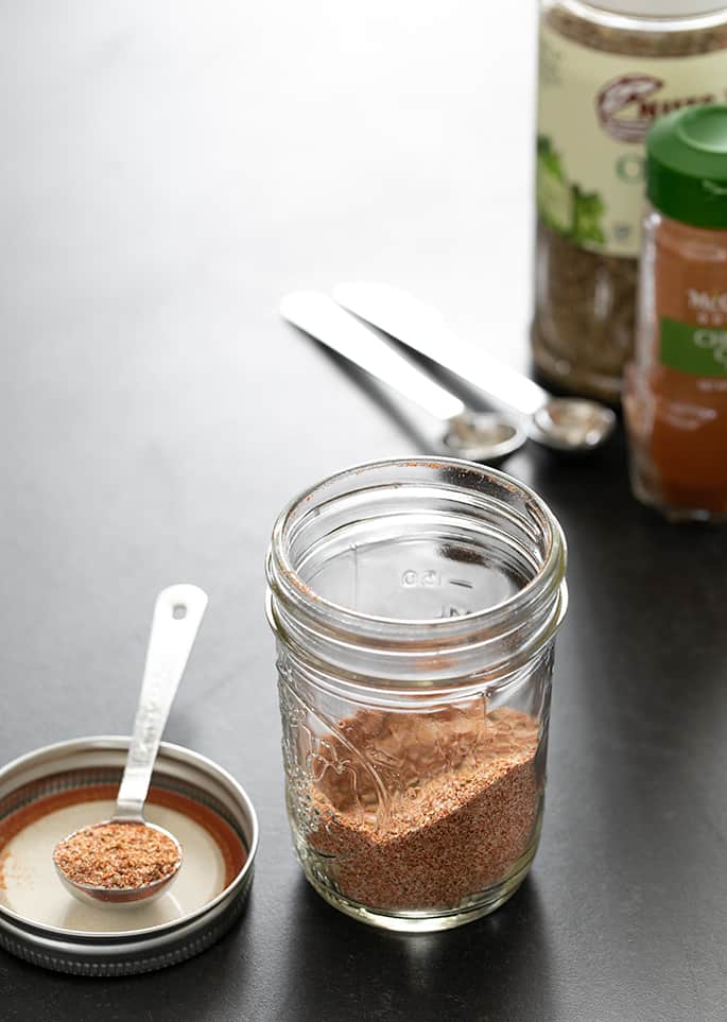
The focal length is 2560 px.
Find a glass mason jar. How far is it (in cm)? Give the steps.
Pixel: (417, 683)
Endpoints: (414, 929), (417, 457)
Apparent span = sqrt((417 - 414)^2 + (929 - 457)^2) = 472 px
Real span ≈ 12.0 cm
Depth = focal length * real span / apparent span = 2560 * 12.0 / 472 = 65.1 cm
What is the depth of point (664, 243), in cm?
78.2
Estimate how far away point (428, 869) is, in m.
0.647
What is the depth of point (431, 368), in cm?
89.0
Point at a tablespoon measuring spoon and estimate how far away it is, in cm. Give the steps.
Pixel: (145, 741)
Endpoints: (107, 903), (187, 585)
Apparent span = sqrt((187 - 107)^2 + (903 - 585)^2) = 328 px
Real span ≈ 9.1 cm
Depth = focal length * real span / apparent span = 2560 * 9.1 / 328 = 71.0 cm
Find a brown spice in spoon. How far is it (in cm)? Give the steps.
Pixel: (117, 855)
Endpoints: (53, 856), (178, 854)
Apparent span = sqrt((178 - 53)^2 + (856 - 854)^2) = 125 px
Real span ≈ 3.3 cm
Depth = focal length * real span / apparent span = 2560 * 3.3 / 125 = 67.6 cm
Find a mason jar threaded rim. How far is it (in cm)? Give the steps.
Pixel: (417, 637)
Endpoints: (269, 603), (564, 573)
Apparent span = sqrt((564 - 269)^2 + (603 - 573)^2) = 297 px
Real span ≈ 7.3 cm
Depth = focal length * real span / apparent span = 2560 * 7.3 / 297 = 62.9 cm
